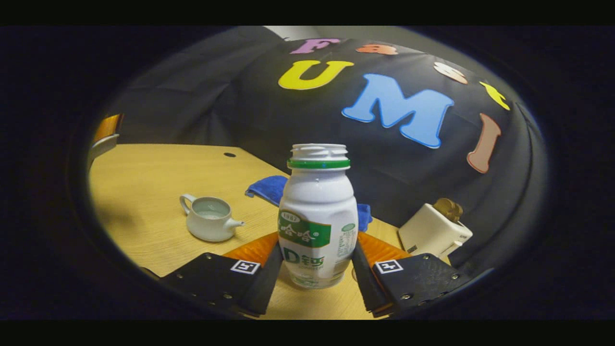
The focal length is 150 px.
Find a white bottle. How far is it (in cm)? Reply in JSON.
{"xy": [318, 211], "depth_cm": 8.3}
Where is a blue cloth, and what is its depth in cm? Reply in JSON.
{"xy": [267, 188], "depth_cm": 40.4}
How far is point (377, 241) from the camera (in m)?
0.108
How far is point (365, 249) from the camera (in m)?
0.098
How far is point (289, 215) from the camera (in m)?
0.089
